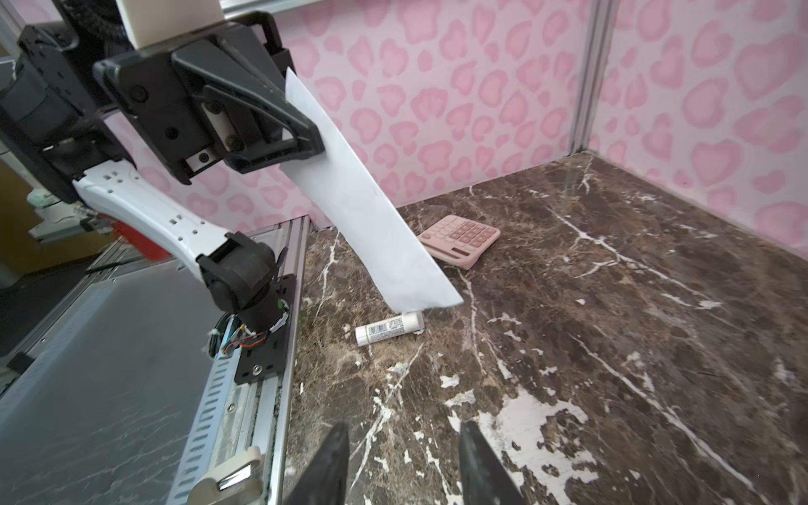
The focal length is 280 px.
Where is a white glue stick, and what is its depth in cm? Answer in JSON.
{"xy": [389, 328], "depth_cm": 39.5}
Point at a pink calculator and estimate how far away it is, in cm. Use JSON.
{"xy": [461, 239], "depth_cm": 50.3}
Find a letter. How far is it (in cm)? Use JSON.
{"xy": [362, 210], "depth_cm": 15.0}
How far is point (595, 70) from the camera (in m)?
0.636
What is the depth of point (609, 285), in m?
0.403
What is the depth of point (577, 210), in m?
0.538
